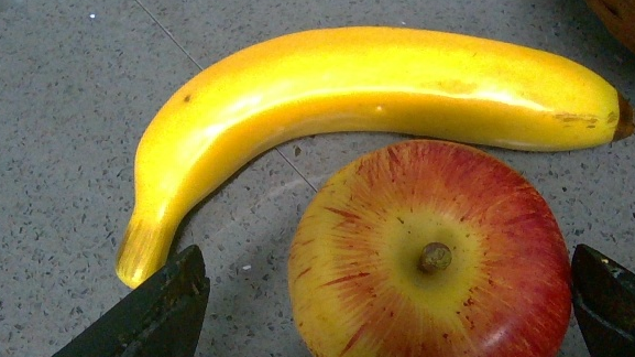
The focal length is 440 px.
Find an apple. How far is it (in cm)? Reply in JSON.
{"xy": [429, 262], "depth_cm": 8.9}
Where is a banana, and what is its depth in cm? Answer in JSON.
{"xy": [456, 87], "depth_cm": 15.4}
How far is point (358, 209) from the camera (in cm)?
9.7
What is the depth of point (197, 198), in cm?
16.7
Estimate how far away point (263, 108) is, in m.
0.162
